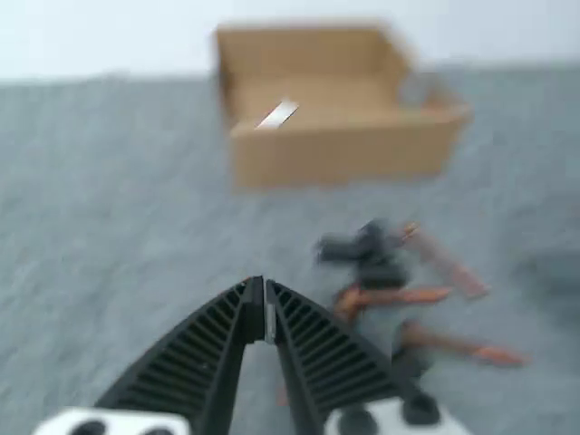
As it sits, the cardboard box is 7.0 cm tall.
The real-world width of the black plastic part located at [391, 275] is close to 1.5 cm.
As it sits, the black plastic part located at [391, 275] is 1.6 cm tall.
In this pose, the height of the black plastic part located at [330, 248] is 1.6 cm.
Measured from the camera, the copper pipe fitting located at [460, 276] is 29.8 cm away.
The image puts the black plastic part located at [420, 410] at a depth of 7.7 cm.
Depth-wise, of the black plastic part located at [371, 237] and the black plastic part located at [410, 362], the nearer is the black plastic part located at [410, 362].
